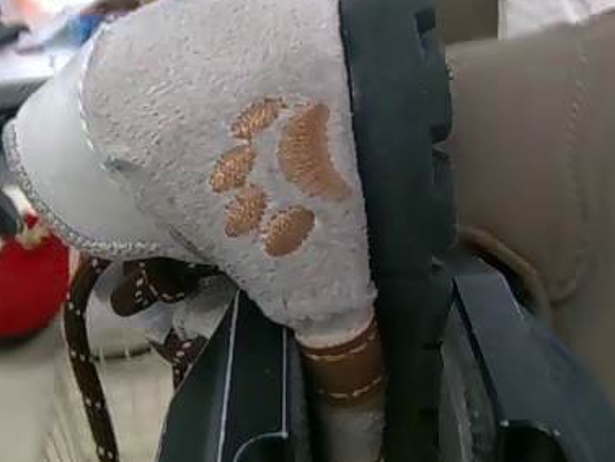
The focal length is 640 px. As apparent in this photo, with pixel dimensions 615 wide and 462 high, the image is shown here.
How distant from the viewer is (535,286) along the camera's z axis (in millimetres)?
100

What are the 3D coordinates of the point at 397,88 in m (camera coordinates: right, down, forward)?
(0.010, -0.016, 0.072)

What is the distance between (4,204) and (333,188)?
23.8 centimetres

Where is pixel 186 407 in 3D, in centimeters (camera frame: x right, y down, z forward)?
(-1.3, 1.8, 6.5)

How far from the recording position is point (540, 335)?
0.071 meters

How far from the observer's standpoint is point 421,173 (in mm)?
71

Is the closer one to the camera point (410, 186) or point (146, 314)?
point (410, 186)

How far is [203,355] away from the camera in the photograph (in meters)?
0.072

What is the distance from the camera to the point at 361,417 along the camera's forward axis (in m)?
0.078

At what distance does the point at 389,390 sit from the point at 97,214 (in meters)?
0.042

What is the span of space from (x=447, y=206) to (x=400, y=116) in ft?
0.038

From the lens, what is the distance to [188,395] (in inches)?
2.62

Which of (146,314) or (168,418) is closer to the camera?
(168,418)

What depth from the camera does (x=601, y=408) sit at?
0.211 feet

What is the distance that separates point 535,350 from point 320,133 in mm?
33

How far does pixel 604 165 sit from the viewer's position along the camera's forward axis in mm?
103

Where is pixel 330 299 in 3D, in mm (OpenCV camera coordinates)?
(2, 8, 72)

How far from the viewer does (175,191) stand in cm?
7.1

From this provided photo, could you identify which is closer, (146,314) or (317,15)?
(317,15)
